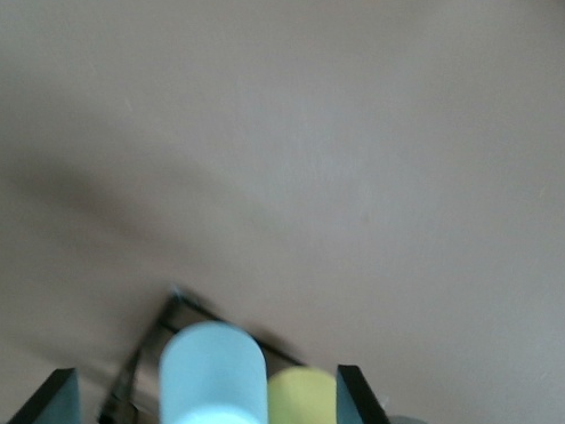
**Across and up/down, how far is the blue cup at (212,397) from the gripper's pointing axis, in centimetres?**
0.4 cm left; 4.9 cm down

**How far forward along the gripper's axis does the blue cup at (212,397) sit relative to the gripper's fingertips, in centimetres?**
Roughly 7.7 cm

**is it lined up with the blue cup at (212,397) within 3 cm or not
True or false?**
False

